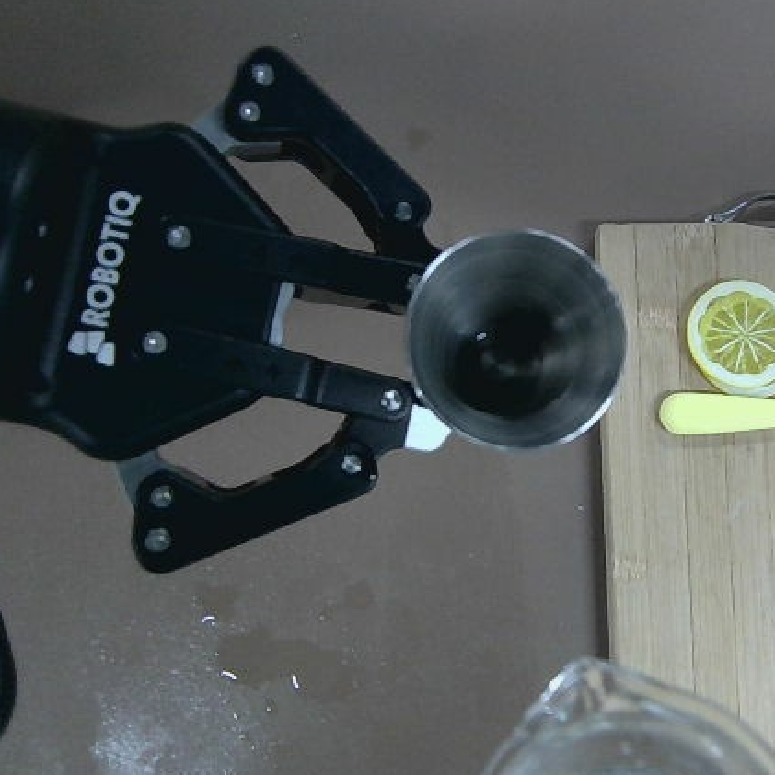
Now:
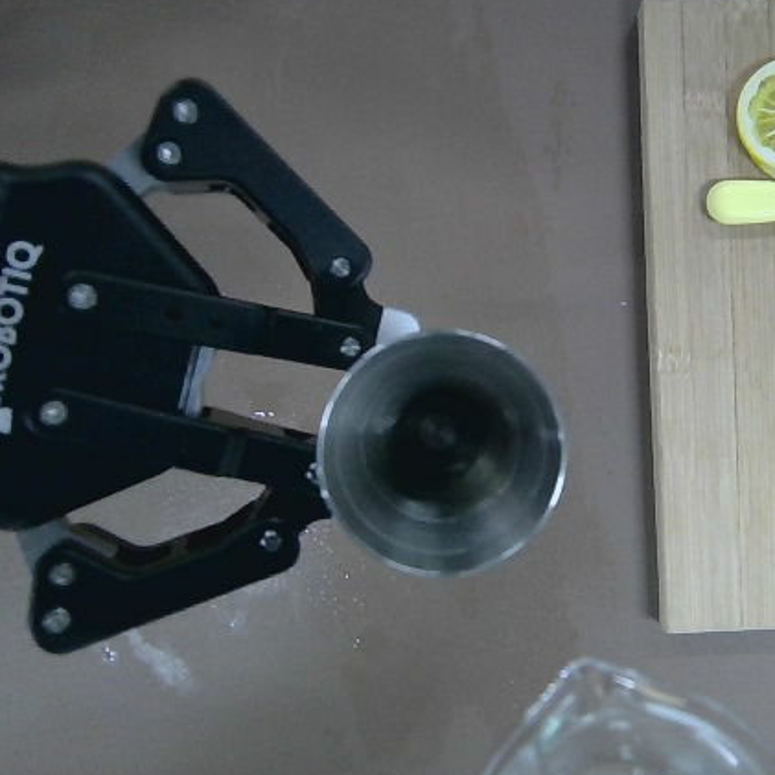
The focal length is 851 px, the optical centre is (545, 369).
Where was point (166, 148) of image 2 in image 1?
moved
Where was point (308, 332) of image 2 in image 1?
moved
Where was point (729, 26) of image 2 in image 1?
[679, 250]
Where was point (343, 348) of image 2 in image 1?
moved
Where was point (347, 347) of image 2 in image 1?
moved
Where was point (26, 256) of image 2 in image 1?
moved
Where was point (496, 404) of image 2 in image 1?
moved
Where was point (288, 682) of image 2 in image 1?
out of view
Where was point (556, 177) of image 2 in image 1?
hidden
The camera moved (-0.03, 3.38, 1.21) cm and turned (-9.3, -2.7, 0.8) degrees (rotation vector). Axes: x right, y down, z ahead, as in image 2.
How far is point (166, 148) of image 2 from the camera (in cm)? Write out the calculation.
Match in image 1: it moved, so can't triangulate
Depth ~ 18.7 cm
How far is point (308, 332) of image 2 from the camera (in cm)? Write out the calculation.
Match in image 1: it moved, so can't triangulate
Depth ~ 19.6 cm
